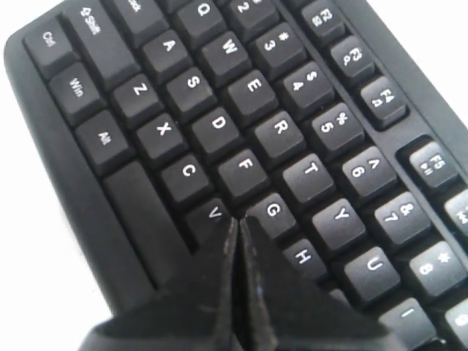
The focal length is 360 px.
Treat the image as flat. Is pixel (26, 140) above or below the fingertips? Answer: Above.
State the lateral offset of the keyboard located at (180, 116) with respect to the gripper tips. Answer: Left: 21 mm.
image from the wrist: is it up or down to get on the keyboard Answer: Up.
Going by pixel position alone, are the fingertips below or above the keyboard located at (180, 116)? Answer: Below.
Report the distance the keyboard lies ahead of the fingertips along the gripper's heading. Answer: 34 mm.
